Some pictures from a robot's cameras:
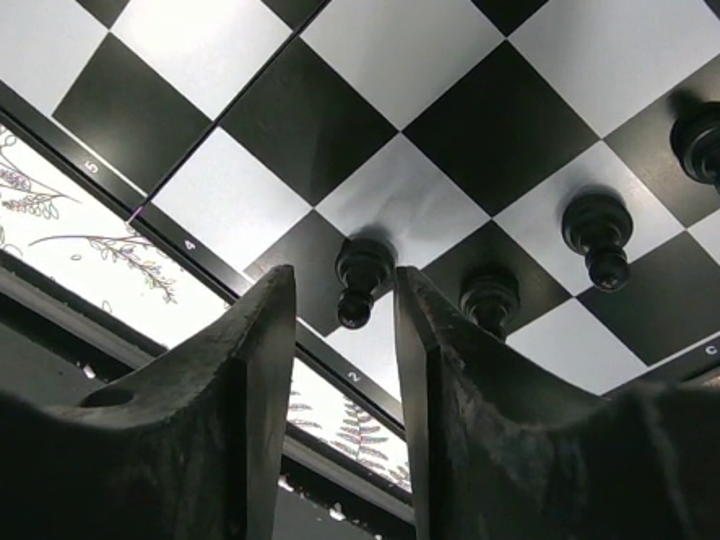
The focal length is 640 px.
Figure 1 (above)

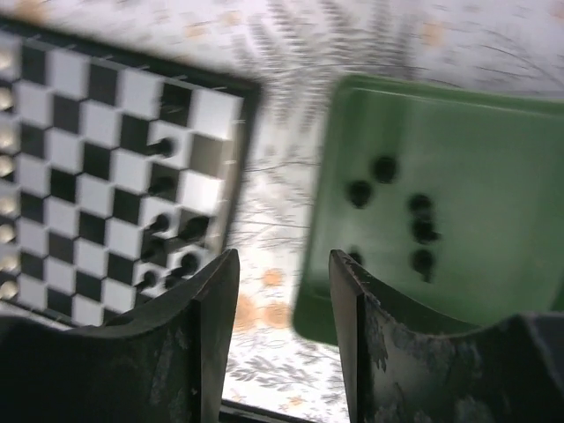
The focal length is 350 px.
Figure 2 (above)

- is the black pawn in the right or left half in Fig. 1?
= right
